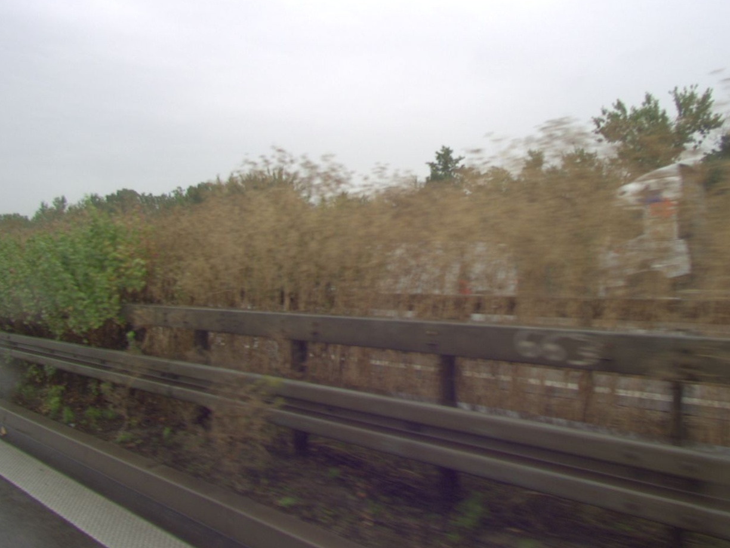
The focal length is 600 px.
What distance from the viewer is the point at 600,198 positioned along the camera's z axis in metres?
3.37

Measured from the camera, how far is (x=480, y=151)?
4.24m

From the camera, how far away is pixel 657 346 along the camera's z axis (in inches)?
101

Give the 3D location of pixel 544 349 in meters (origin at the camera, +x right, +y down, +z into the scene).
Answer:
(0.89, 0.36, 2.89)

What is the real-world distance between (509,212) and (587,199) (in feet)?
1.67

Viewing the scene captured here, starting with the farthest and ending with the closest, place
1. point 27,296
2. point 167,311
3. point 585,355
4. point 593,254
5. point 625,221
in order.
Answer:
1. point 27,296
2. point 167,311
3. point 625,221
4. point 593,254
5. point 585,355

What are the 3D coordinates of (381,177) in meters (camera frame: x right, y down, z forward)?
(0.17, -0.94, 5.98)

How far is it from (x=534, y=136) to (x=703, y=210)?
3.73 feet

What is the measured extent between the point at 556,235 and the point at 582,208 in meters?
0.20

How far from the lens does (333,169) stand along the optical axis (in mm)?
4769

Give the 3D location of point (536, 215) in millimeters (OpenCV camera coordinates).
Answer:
(941, -312, 3212)

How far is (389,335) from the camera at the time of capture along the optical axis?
20.5 ft

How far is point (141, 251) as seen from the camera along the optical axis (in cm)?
622

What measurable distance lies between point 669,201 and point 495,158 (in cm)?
143

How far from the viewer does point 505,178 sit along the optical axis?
12.4 ft

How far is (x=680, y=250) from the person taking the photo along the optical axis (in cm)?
315

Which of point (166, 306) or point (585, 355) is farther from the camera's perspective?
point (166, 306)

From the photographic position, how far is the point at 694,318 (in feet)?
9.97

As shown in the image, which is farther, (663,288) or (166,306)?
(166,306)

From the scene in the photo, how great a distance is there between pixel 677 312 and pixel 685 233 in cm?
41

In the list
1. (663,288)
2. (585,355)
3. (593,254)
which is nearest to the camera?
(585,355)

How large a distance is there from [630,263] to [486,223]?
871mm
